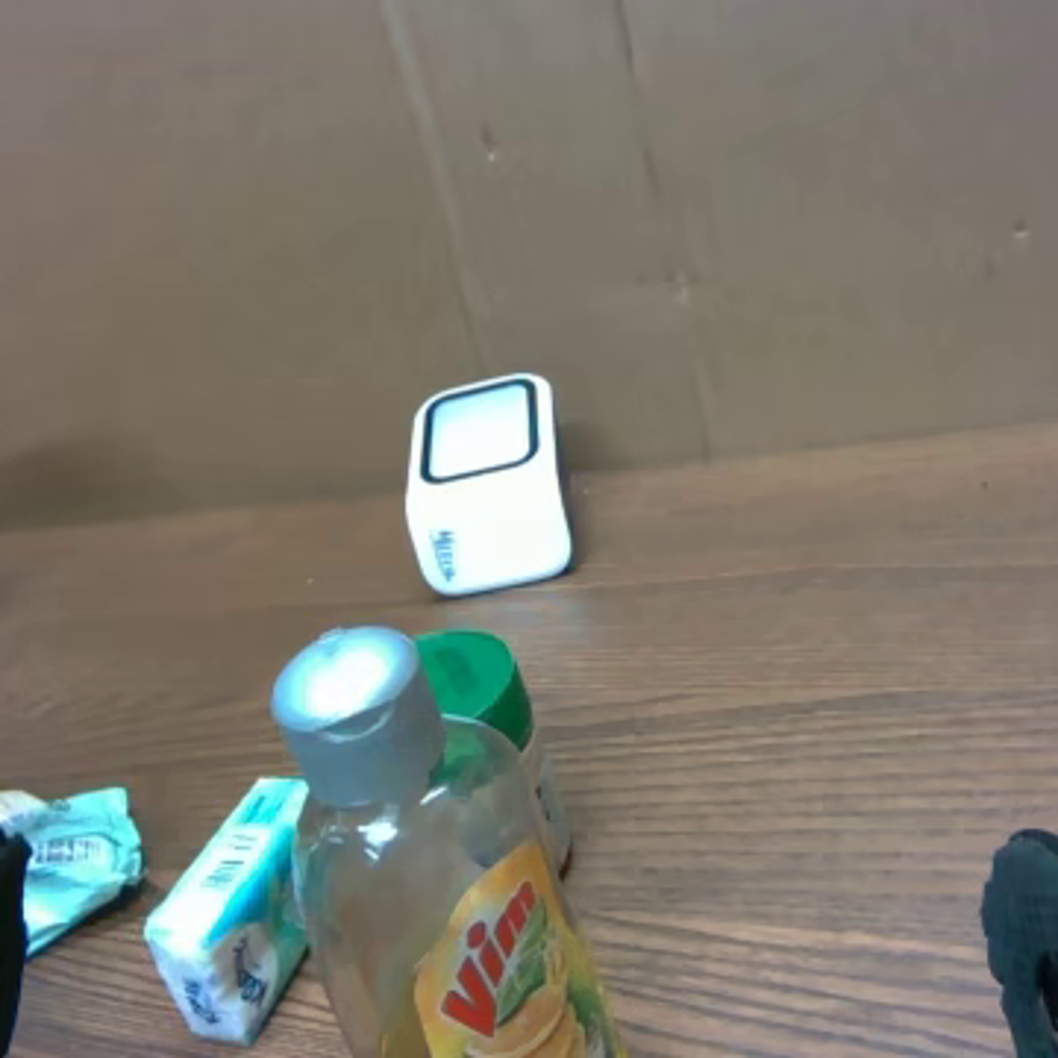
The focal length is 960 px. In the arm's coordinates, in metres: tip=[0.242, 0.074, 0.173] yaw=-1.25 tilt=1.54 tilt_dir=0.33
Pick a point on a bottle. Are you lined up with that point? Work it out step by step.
Bottle: pixel (459, 974)
Spot straight below the gripper: below the picture
Error right in the picture ~ -0.040 m
Error up in the picture ~ 0.066 m
Picture right, in the arm's axes = (cos(yaw), sin(yaw)) = (cos(-1.25), sin(-1.25)) = (0.315, -0.949)
Picture up, in the arm's axes = (-sin(yaw), cos(yaw)) = (0.949, 0.315)
Move = error right * picture right + error up * picture up = -0.040 * (0.315, -0.949) + 0.066 * (0.949, 0.315) = (0.050, 0.059) m
Goal = tip + move = (0.242, 0.074) + (0.050, 0.059) = (0.292, 0.133) m
Length of the move = sqrt(0.050**2 + 0.059**2) = 0.077 m
Lined up (within 0.02 m)? 0.077 >= 0.02, so no
